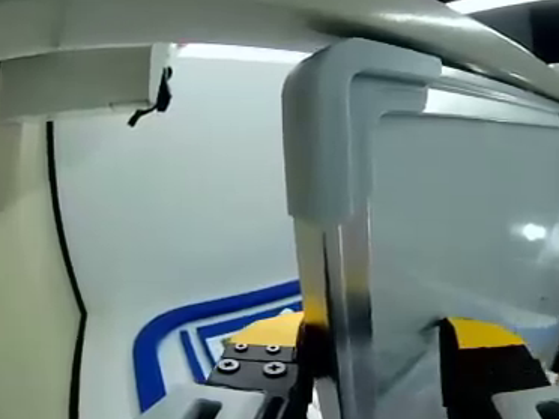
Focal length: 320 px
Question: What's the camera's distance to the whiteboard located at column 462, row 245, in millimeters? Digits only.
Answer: 124

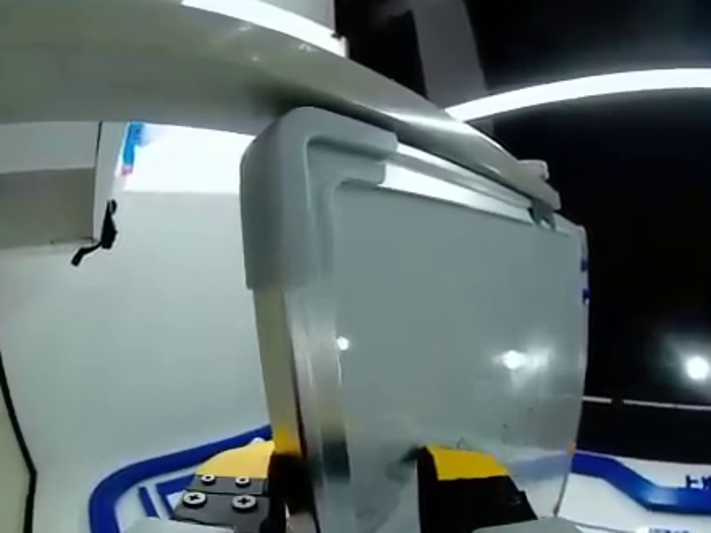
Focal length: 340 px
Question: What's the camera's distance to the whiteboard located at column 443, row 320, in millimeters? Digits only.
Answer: 139

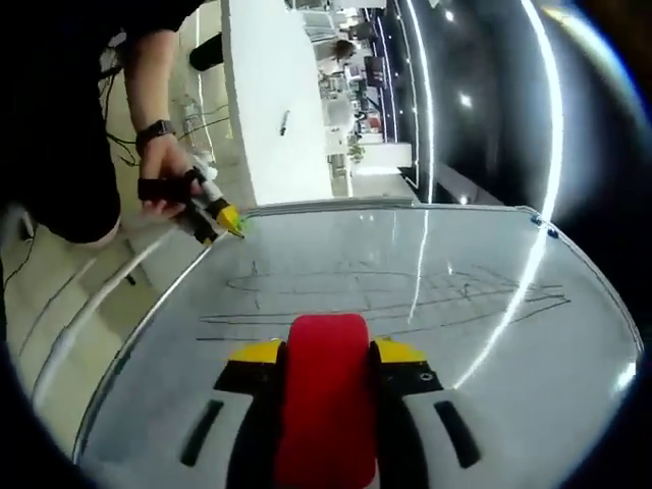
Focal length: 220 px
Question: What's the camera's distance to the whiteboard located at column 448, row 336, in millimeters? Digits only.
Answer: 126

